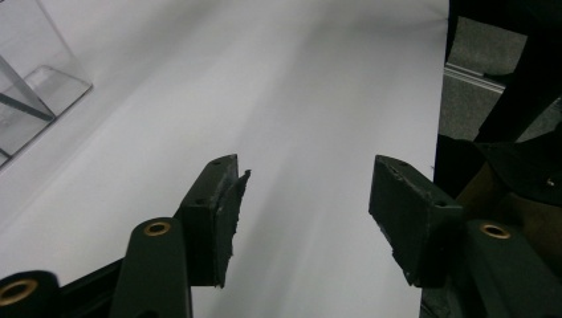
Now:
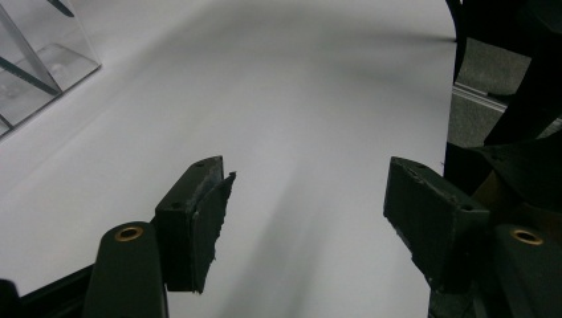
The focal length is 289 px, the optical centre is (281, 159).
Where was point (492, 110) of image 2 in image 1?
[488, 91]
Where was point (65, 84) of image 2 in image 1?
[58, 108]
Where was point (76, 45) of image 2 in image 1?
[65, 69]
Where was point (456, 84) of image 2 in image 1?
[450, 65]
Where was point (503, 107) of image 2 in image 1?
[499, 88]
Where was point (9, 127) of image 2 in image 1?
[8, 157]
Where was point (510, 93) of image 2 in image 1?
[507, 72]
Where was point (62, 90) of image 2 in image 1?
[56, 115]
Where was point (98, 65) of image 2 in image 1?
[90, 86]
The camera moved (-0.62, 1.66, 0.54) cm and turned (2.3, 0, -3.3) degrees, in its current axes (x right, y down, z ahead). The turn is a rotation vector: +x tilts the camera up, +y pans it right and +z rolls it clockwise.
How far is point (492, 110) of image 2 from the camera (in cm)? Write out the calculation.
Match in image 1: (488, 91)
Lens distortion: small
With the camera's turn undone = (488, 91) rotated by (-2.3, 0, 3.3) degrees = (490, 115)
Parallax in y = 115 − 110 = 5 px, too small to triangulate
Estimated depth ≈ 116.6 cm
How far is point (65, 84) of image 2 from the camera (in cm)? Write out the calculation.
Match in image 1: (58, 108)
Lens distortion: small
With the camera's turn undone = (58, 108) rotated by (-2.3, 0, 3.3) degrees = (63, 107)
Parallax in y = 107 − 84 = 23 px
Pixels from centre = 107 − 159 = -52 px
Depth = (focal length × move down − pixels from centre × move ahead) / parallax = (289 × 1.66 − (-52) × 0.54) / 23 = (479.74 − (-28.08)) / 23 = 507.82 / 23 = 22.1 cm
